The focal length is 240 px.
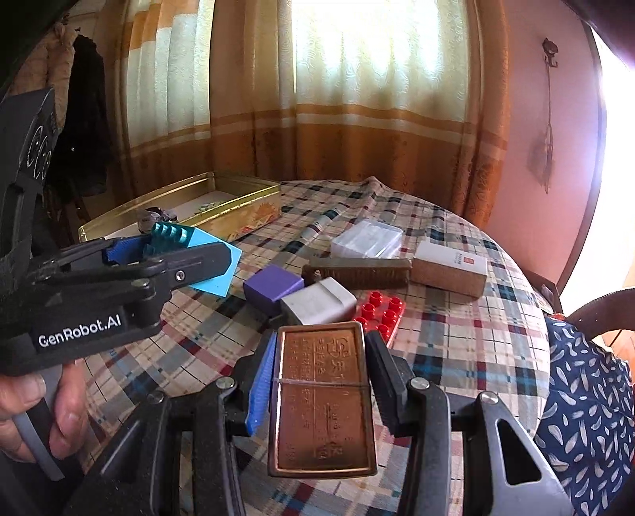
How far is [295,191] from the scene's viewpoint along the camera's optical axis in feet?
1.471

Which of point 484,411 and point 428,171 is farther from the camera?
point 428,171

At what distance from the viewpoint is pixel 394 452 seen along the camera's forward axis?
97mm

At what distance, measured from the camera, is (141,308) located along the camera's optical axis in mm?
64

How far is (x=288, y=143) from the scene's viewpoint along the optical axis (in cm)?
70.6

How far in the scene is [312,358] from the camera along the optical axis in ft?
0.344

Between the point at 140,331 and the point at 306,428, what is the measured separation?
7.0cm

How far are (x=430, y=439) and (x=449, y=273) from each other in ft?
0.608

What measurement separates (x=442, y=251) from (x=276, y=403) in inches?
8.23

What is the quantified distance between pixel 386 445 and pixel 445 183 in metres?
0.679

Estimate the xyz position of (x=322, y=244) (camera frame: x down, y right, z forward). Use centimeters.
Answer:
(-3.4, 0.3, 28.9)

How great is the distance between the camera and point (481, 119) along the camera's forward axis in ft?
1.415

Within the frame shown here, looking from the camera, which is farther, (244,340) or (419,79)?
(419,79)

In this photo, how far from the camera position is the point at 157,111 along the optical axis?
2.640 ft

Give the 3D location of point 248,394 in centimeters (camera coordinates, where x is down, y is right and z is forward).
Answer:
(3.9, -2.3, 7.0)

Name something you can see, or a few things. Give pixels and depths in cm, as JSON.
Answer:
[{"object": "white-topped box", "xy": [449, 270], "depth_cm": 20.3}, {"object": "brown bar", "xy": [357, 272], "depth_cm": 21.0}, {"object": "purple block", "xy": [273, 287], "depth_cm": 19.4}, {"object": "copper-coloured flat tin", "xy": [322, 401], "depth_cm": 8.9}, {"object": "grey-white block", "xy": [318, 306], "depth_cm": 17.5}, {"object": "teal brick", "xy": [228, 270], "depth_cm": 13.8}]

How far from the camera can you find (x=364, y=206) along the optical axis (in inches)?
15.05

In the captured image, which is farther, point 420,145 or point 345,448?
point 420,145
